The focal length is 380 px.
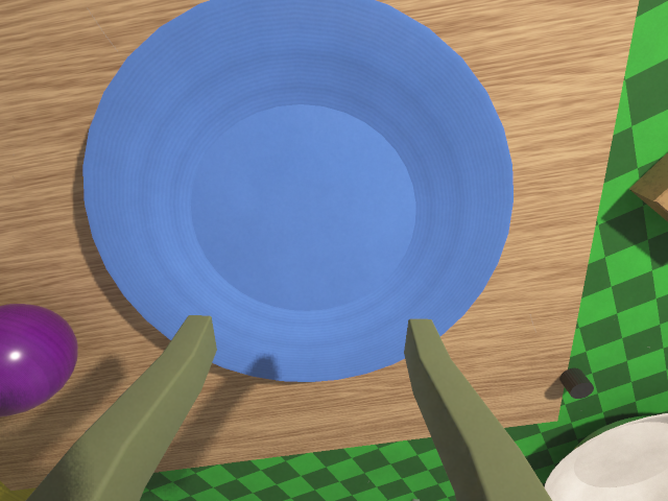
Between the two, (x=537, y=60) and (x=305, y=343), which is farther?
(x=305, y=343)

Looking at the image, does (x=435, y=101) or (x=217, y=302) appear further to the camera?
(x=217, y=302)

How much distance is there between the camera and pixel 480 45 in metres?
0.192

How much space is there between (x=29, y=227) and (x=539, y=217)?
31.1 cm

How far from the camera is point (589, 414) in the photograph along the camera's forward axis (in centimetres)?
33.4

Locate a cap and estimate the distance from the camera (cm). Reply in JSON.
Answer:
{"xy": [576, 383], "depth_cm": 29.4}

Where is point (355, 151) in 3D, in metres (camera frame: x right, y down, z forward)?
(0.012, -0.054, 0.212)

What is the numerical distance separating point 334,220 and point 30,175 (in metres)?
0.173

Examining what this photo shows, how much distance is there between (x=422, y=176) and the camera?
218 millimetres

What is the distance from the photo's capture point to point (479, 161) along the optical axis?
0.203 meters

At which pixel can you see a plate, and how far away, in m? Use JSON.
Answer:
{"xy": [299, 183], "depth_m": 0.219}

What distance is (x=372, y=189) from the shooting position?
8.76 inches

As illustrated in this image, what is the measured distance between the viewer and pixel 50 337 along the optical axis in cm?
23.0

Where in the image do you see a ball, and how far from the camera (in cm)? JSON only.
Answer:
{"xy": [33, 356], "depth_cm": 21.9}

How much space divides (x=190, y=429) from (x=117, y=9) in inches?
11.91

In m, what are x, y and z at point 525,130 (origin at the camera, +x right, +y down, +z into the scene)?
(0.106, -0.066, 0.213)

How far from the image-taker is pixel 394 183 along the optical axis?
221 mm

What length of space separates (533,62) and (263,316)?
0.708ft

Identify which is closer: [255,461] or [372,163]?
[372,163]

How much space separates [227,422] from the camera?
1.060 ft
